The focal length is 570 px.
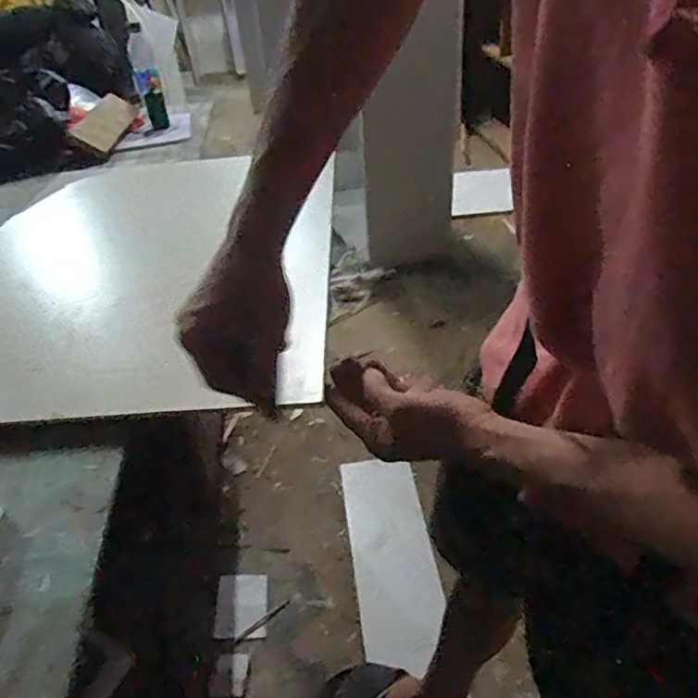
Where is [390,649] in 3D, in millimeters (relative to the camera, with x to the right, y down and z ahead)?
(82, 595, 1121)

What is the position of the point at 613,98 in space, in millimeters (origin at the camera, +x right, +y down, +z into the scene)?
(119, -113, 256)

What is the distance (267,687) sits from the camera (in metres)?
1.087

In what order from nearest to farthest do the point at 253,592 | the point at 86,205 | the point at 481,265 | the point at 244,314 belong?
the point at 244,314, the point at 86,205, the point at 253,592, the point at 481,265

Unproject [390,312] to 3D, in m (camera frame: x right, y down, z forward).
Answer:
(0.151, -0.134, 2.075)

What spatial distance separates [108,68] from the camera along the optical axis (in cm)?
236.6

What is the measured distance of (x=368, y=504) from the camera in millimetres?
1383

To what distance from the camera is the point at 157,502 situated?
1383 millimetres

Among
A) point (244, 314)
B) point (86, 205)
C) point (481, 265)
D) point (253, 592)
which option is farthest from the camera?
point (481, 265)

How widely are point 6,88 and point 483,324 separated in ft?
4.915

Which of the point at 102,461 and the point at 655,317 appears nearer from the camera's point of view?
the point at 655,317

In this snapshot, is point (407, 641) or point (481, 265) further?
point (481, 265)

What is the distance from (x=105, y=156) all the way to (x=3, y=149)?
0.588 ft

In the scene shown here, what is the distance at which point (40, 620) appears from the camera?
355 millimetres

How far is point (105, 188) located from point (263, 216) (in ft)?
2.270

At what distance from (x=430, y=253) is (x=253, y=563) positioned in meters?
1.462

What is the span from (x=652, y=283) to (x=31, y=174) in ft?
3.838

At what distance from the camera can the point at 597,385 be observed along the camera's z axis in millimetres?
391

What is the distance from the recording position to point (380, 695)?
38.80 inches

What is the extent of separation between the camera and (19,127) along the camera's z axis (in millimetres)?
1080

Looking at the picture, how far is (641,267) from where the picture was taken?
0.876ft

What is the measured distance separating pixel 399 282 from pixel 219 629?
4.618 ft

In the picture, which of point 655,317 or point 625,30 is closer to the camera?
point 625,30
